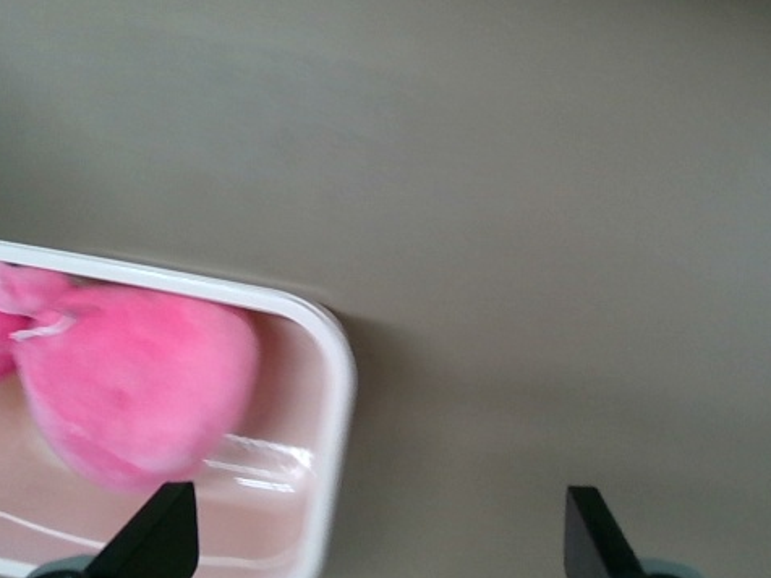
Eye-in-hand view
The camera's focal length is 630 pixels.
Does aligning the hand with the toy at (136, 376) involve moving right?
no

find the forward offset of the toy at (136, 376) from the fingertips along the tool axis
289 millimeters

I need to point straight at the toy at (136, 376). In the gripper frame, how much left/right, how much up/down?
200 millimeters to the left; 48 millimeters down

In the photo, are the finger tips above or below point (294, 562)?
above

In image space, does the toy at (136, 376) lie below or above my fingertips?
above

